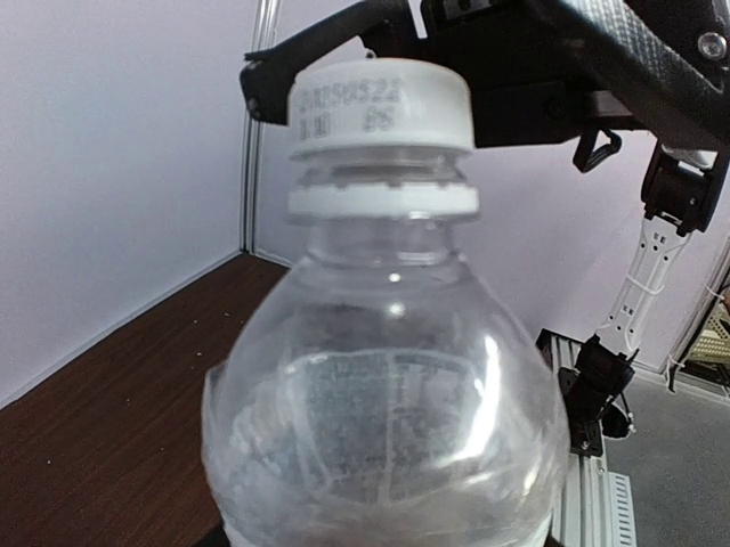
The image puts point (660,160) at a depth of 350 mm.
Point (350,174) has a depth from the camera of 62 mm.
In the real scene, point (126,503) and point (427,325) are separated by 435 mm, point to point.
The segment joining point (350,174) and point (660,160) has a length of 464 mm.
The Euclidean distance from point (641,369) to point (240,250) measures 953 mm.
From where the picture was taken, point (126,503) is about 308 mm away.
